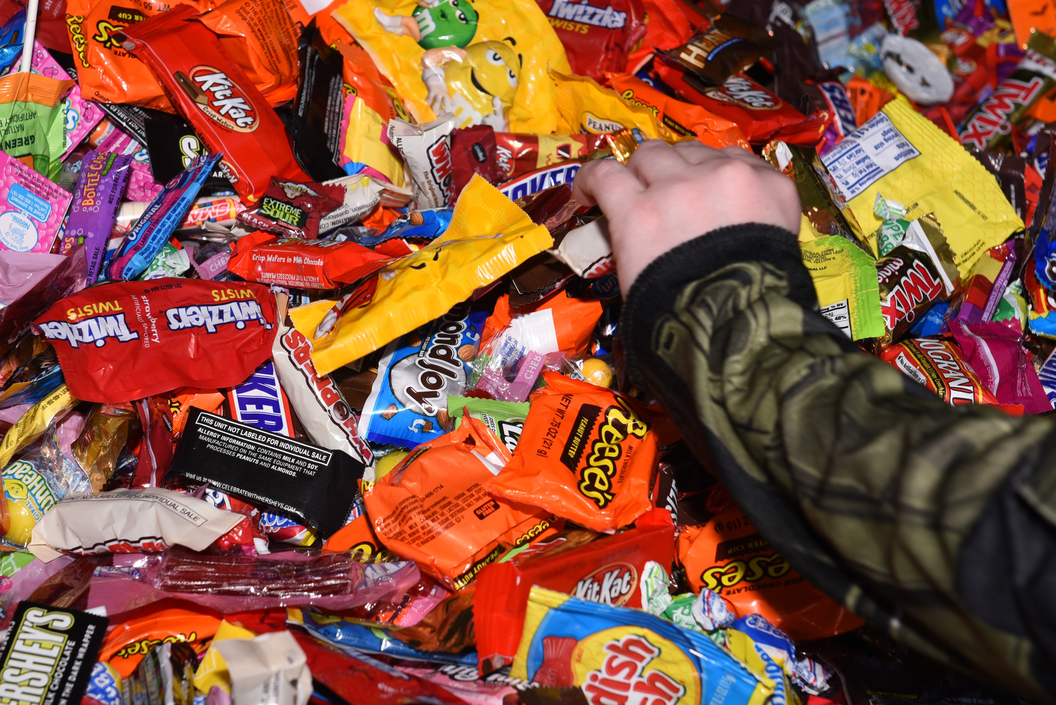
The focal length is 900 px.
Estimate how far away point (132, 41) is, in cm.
43.0
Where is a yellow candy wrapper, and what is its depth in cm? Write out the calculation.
Position in the image: (429, 277)
Edge pixels: (313, 355), (524, 213)
Size in pixels = sqrt((524 - 313)**2 + (355 - 213)**2) = 254 px
True size ~ 10.6 cm
Depth = focal length * true size / size in pixels = 900 * 10.6 / 254 = 37.6 cm
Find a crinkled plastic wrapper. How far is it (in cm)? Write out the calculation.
Position in the image: (921, 182)
Edge pixels: (845, 139), (1012, 232)
Size in pixels = sqrt((1012 - 845)**2 + (232 - 139)**2) = 191 px
True size ~ 10.4 cm
Depth = focal length * true size / size in pixels = 900 * 10.4 / 191 = 49.0 cm
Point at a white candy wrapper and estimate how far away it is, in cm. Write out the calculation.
Position in the image: (128, 523)
Edge pixels: (33, 530), (244, 517)
Size in pixels = sqrt((244 - 33)**2 + (530 - 517)**2) = 211 px
True size ~ 8.4 cm
Depth = focal length * true size / size in pixels = 900 * 8.4 / 211 = 35.8 cm
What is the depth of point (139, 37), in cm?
43.1
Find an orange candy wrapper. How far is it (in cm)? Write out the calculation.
Position in the image: (452, 507)
Edge pixels: (363, 500), (553, 519)
Size in pixels = sqrt((553 - 363)**2 + (519 - 500)**2) = 191 px
True size ~ 7.8 cm
Depth = focal length * true size / size in pixels = 900 * 7.8 / 191 = 36.8 cm
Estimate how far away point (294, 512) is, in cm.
36.9
